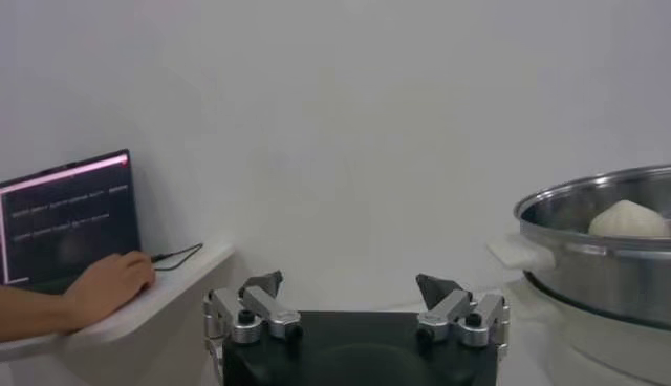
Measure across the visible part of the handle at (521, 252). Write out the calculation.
True size ≈ 6.1 cm
Endpoints: (491, 252), (552, 252)
Size in pixels = 552 - 491 = 61 px
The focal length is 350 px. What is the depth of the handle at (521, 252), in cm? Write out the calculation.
Depth = focal length × true size / size in pixels = 350 × 6.1 / 61 = 35.0 cm
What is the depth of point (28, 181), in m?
0.75
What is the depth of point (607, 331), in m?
0.30
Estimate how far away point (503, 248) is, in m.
0.38
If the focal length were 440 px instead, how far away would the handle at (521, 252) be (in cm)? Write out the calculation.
Depth = focal length × true size / size in pixels = 440 × 6.1 / 61 = 44.0 cm
